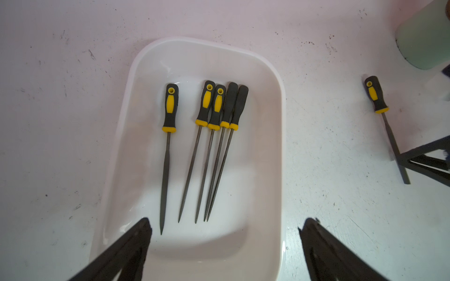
For the arm to point straight at the storage box @ (x=280, y=145), its up/down shift in the gripper's own frame is 0.3 centimeters up.
With respect to the fingers, the storage box @ (x=280, y=145) is located on the right.
Along the tool axis, the storage box @ (x=280, y=145) sits beyond the tool tip by 9.0 centimeters.
